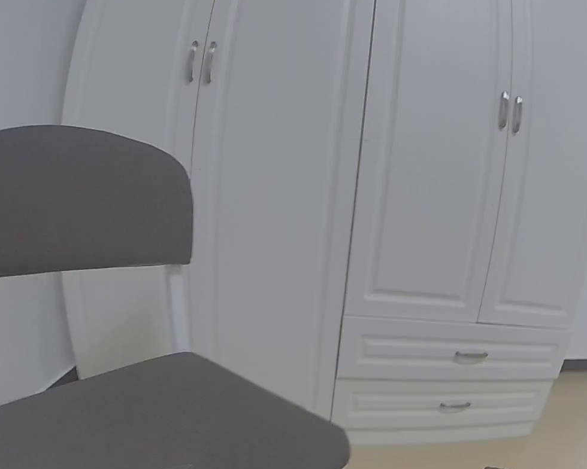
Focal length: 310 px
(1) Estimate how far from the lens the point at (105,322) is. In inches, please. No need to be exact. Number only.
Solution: 31
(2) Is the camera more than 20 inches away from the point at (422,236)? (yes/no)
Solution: yes
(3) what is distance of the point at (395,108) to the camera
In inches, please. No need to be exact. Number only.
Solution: 29
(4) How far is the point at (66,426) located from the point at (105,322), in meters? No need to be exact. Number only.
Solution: 0.58
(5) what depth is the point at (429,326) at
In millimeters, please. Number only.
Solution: 762
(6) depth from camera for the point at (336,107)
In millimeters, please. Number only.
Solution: 752
